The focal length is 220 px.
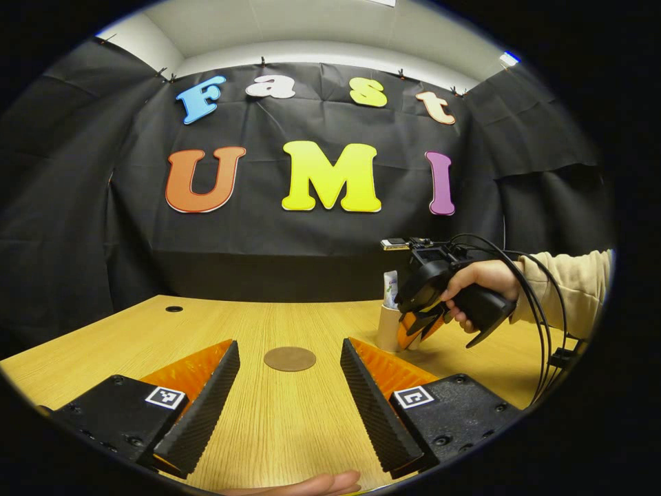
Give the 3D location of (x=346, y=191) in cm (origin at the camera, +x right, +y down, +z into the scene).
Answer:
(6.1, -22.3, 74.3)

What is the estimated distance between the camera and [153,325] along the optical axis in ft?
1.154

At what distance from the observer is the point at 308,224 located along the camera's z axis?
0.709 metres

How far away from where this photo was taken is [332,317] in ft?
1.904

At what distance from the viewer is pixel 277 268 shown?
0.679m

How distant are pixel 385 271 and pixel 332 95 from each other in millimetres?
866

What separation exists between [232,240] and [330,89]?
862 millimetres

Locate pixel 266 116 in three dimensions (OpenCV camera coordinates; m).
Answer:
(-0.222, -0.586, 0.686)

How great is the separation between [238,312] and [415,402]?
0.584 m

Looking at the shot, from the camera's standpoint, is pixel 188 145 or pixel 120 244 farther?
pixel 188 145

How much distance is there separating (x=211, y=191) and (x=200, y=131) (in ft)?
1.026

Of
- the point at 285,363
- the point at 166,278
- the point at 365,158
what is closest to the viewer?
the point at 285,363

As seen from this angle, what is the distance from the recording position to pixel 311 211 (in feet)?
2.345

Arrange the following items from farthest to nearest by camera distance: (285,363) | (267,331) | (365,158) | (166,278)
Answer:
(365,158)
(166,278)
(267,331)
(285,363)

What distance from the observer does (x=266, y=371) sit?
27.8 centimetres

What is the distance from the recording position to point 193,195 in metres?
0.606

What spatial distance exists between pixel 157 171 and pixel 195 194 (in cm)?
19.8

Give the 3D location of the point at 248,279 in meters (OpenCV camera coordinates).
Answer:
(-0.260, 0.114, 0.658)

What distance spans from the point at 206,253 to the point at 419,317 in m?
0.619

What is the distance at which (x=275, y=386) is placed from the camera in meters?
0.240

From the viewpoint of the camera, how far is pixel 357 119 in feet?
2.529

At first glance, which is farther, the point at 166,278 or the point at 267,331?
the point at 166,278
